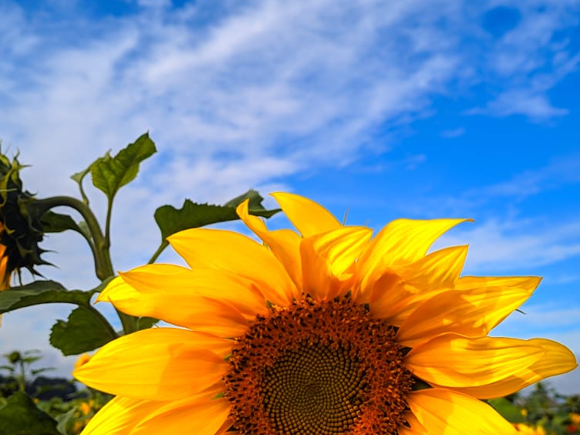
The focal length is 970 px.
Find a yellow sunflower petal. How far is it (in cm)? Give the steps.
Position in the image: (487, 363)
Opposite edges: (407, 363), (575, 363)
Size in pixels = 575 - 407 = 168 px
True size ≈ 7.6 cm
Depth = focal length · true size / size in pixels = 970 · 7.6 / 168 = 43.9 cm
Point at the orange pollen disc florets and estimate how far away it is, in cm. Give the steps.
Position in the image: (318, 388)
Opposite edges: (234, 425), (401, 351)
Size in pixels = √((401 - 234)² + (425 - 351)²) = 183 px
True size ≈ 9.1 cm
Depth = focal length · true size / size in pixels = 970 · 9.1 / 183 = 48.2 cm
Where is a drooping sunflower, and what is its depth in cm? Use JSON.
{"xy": [311, 411], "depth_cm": 48.5}
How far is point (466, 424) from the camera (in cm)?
44.1
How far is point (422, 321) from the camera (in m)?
0.46
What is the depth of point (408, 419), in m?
0.47
